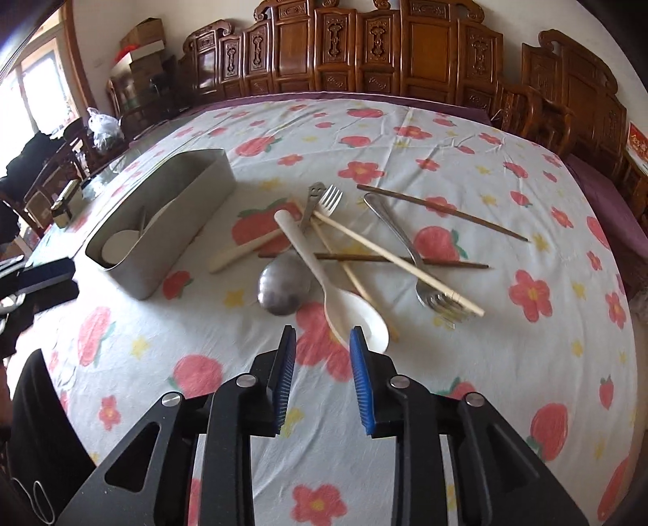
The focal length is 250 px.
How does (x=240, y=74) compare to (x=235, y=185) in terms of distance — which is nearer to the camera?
(x=235, y=185)

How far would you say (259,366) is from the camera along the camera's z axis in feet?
0.288

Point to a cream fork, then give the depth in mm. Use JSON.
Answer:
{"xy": [256, 243], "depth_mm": 230}

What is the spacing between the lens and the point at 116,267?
17.0cm

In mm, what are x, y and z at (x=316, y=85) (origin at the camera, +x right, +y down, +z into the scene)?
(-31, -990, 1042)

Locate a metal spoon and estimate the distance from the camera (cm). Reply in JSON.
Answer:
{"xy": [283, 287], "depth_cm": 19.8}

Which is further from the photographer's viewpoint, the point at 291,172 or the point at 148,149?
the point at 148,149

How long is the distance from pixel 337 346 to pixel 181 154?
0.346 meters

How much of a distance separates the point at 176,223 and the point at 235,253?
77mm

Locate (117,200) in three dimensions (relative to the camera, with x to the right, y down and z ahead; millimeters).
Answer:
(-427, -150, 372)

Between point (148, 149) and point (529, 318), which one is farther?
point (148, 149)

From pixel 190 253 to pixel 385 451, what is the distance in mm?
255

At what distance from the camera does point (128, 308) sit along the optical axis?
20.7 centimetres

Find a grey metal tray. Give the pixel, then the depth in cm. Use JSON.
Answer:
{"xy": [162, 226], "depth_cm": 20.8}

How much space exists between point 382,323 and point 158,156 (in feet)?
2.096

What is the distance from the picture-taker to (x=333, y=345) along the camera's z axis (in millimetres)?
171

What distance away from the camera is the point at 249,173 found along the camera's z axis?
32.8cm

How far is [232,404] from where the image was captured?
6.4cm

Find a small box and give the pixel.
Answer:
(65, 202)

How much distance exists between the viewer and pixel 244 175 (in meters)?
0.326

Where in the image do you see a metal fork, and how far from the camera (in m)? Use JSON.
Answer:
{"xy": [390, 219], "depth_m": 0.240}

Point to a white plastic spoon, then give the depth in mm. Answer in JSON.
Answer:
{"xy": [324, 283], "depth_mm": 197}

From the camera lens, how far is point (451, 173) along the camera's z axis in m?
0.288
